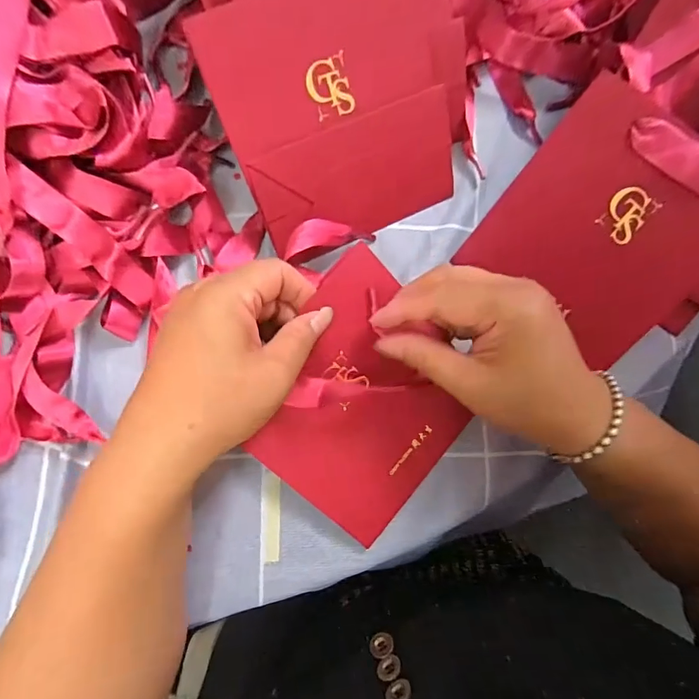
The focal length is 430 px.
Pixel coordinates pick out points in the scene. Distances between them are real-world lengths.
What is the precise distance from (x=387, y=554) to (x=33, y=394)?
0.24m

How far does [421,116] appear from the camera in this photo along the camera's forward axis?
30.6 centimetres

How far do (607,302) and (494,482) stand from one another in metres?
0.15

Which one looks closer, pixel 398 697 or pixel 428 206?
pixel 398 697

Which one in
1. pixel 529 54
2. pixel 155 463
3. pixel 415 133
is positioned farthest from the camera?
pixel 529 54

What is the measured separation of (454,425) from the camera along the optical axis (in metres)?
0.29

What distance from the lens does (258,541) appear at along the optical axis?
26.6 centimetres

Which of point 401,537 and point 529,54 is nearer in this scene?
point 401,537

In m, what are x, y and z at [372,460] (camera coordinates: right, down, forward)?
(0.015, 0.075, 0.274)

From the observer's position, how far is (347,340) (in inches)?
10.44

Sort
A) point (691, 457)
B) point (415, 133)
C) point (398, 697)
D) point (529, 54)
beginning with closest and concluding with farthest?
point (398, 697)
point (691, 457)
point (415, 133)
point (529, 54)

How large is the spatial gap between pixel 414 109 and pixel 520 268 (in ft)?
0.42

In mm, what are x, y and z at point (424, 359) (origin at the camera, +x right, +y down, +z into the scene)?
(42, 8, 240)

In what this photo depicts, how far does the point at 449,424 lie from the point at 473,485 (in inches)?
1.85

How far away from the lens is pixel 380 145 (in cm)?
30.6

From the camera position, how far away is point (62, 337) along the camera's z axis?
268 mm

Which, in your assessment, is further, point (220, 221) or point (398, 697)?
point (220, 221)

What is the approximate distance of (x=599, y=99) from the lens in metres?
0.29

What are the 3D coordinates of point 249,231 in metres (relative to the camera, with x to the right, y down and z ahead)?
(-0.068, -0.077, 0.305)

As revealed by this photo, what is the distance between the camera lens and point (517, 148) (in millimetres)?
350

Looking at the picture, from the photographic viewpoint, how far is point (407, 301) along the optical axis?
242mm

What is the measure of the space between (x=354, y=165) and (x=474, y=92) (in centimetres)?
12.9

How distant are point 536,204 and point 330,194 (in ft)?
0.46
